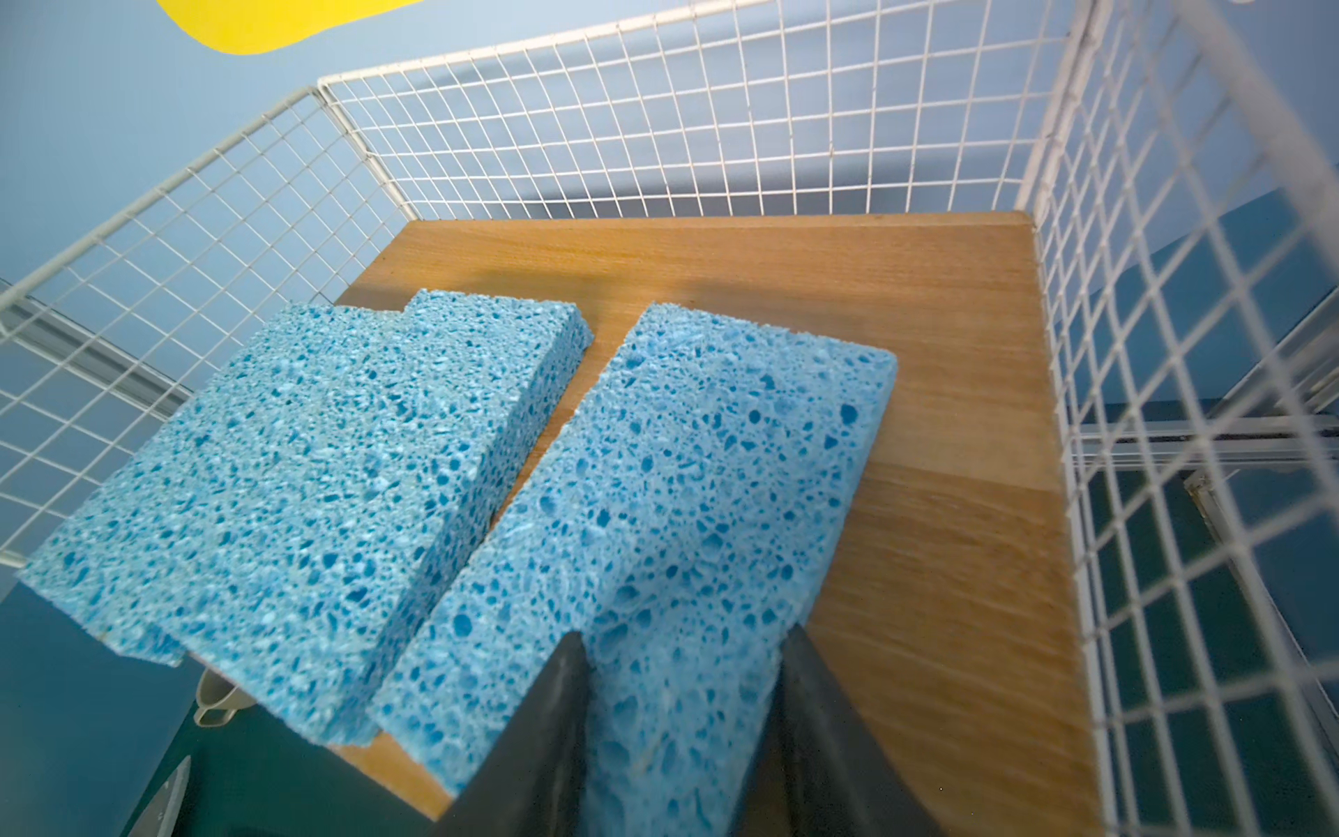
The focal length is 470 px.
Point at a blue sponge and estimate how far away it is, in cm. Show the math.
Location: (662, 542)
Edges: (508, 510), (801, 620)
Apparent size = sqrt((801 - 508)**2 + (620 - 510)**2) = 313 px
Actual size ~ 7.1 cm
Depth = focal length * actual size / apparent size = 470 * 7.1 / 313 = 10.7 cm
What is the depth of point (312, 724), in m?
0.100
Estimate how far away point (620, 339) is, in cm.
17.1
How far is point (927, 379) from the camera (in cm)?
13.5
